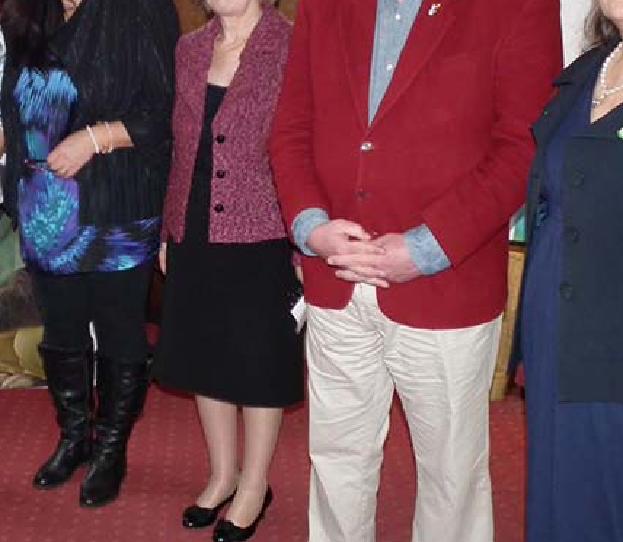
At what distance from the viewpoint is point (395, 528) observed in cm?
280

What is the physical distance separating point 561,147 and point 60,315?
5.02 feet

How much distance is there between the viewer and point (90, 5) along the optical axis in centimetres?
254

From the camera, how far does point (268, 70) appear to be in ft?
7.80

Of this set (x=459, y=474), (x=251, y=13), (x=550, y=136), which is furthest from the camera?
(x=251, y=13)

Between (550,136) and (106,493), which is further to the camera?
(106,493)

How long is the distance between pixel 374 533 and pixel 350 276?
2.83 ft

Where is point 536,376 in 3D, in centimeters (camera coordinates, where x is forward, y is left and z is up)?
(180, -37, -17)

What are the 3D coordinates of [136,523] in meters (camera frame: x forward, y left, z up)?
(2.76, 0.45, -0.64)

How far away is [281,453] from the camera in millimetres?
3226

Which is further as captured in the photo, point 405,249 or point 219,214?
point 219,214

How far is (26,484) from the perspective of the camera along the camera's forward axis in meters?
2.98

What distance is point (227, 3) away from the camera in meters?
2.40

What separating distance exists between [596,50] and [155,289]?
2.71 m

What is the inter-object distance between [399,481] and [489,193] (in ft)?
4.62

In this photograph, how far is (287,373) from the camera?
252 centimetres

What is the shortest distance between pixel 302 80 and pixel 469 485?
2.81 feet

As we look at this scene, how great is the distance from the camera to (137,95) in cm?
259

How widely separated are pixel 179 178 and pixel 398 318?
2.47ft

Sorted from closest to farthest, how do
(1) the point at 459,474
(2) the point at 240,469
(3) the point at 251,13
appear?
(1) the point at 459,474 < (3) the point at 251,13 < (2) the point at 240,469

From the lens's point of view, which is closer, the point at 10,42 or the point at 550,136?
the point at 550,136

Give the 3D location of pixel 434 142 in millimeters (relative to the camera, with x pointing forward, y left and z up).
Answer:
(1892, -218, 229)

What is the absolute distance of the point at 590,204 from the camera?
1.65 m
